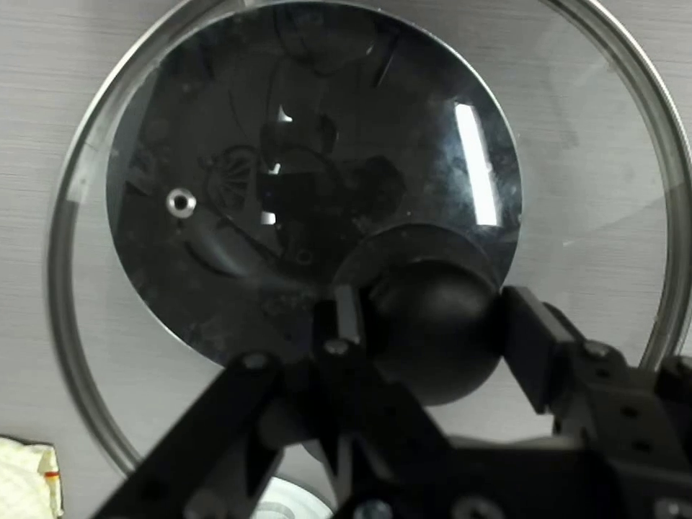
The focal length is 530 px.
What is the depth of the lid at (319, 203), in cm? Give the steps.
True span ≈ 24.4 cm
Opposite edges: (48, 256), (682, 134)
Span in the image = √((682 - 48)² + (256 - 134)²) = 646 px
Distance = focal length · true span / span in the image = 530 · 24.4 / 646 = 20.0 cm
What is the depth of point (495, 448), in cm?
9.7
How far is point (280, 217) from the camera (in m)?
0.201
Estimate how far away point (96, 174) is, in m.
0.193
